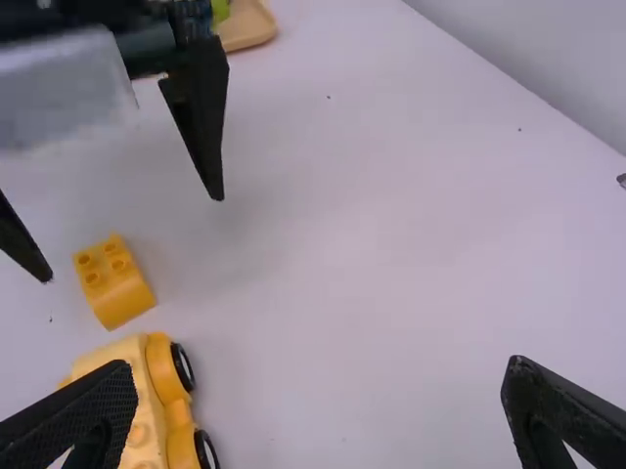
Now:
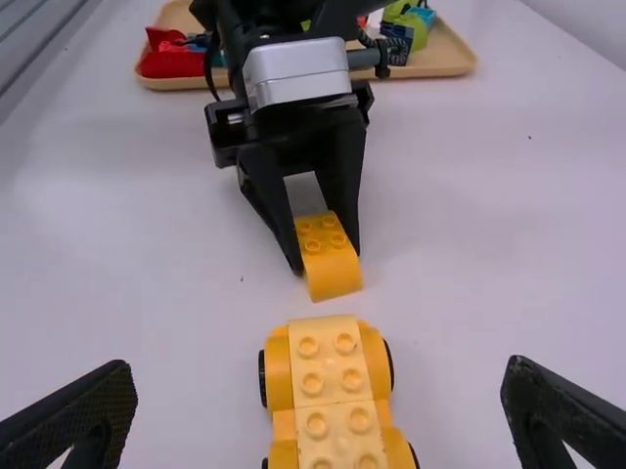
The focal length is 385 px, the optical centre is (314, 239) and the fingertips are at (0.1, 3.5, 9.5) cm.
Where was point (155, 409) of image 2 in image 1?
out of view
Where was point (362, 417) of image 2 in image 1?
[138, 430]
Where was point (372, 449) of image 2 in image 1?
[147, 457]
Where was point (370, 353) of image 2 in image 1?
[154, 364]
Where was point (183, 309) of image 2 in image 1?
out of view
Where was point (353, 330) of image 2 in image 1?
[134, 350]
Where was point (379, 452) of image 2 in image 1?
[154, 457]
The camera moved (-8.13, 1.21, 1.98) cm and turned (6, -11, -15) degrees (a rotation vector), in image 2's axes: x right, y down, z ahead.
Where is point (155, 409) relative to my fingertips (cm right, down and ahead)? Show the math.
Match in image 1: out of view, so can't triangulate
Estimated depth ~ 18.4 cm
Right of the camera ~ -7.7 cm
Down from the camera ~ 8.3 cm
Offset = (right, down, depth) - fingertips = (-7.7, 8.3, 18.4) - (0.1, 3.5, 9.5) = (-7.8, 4.8, 8.9) cm
Would the fingertips close on that exact spot? no
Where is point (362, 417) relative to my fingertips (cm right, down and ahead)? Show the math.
Match in image 1: (138, 430)
Lens distortion: small
With the camera's turn undone = (138, 430) rotated by (-6, 11, 15) degrees = (168, 423)
Shift in x = 168 - 362 = -194 px
Pixels from centre = 168 - 314 = -146 px
Depth = (focal length * move right - pixels from centre * move ahead) / shift = (385 * (-8.13) - (-146) * 1.98) / (-194) = (-3130.05 - (-289.08)) / (-194) = -2840.97 / (-194) = 14.6 cm
Right of the camera = (x - centre x) * depth / focal length = (362 - 314) * 14.6 / 385 = 1.8 cm
Down from the camera = (y - centre y) * depth / focal length = (417 - 239) * 14.6 / 385 = 6.8 cm
Offset = (right, down, depth) - fingertips = (1.8, 6.8, 14.6) - (0.1, 3.5, 9.5) = (1.7, 3.3, 5.1) cm
Would the fingertips close on that exact spot? no
